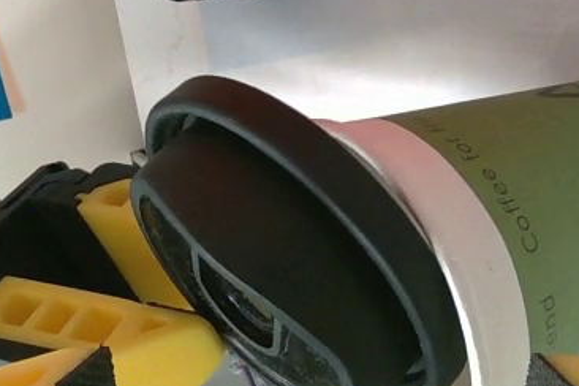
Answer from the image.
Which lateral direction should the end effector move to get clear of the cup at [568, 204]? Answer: Left
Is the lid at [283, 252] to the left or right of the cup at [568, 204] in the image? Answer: Left
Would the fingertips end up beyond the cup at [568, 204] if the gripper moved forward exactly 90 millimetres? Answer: Yes
